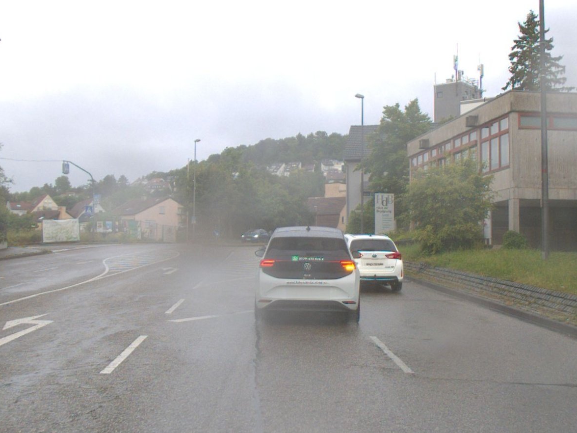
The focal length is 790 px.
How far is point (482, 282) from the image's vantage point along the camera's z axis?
64.3 feet

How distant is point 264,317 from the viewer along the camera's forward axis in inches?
487

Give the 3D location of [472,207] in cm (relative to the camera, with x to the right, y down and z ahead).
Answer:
(639, -29, 2744)

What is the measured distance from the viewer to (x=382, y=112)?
58038mm

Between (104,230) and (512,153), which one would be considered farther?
(104,230)

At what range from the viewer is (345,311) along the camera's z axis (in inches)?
488

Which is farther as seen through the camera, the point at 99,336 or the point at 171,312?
the point at 171,312

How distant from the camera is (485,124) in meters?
40.8

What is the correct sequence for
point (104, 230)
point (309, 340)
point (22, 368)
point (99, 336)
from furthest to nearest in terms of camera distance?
point (104, 230)
point (309, 340)
point (99, 336)
point (22, 368)

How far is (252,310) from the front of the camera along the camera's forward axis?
1483 centimetres

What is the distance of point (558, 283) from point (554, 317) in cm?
225

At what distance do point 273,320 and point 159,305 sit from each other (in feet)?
11.9

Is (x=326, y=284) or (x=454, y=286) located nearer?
(x=326, y=284)

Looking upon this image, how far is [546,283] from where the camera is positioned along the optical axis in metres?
16.1

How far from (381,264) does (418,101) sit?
131ft

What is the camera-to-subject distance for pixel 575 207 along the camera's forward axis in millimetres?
42180

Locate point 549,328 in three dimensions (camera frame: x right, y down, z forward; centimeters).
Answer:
(423, 173, 1279)

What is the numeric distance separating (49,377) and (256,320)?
473 cm

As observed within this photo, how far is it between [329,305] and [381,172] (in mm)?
48232

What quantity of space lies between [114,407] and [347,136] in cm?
6899

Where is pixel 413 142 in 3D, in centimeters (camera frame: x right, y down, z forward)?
(821, -460, 5190)

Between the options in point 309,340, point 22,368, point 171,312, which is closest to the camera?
point 22,368

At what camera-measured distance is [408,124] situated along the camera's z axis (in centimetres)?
5576
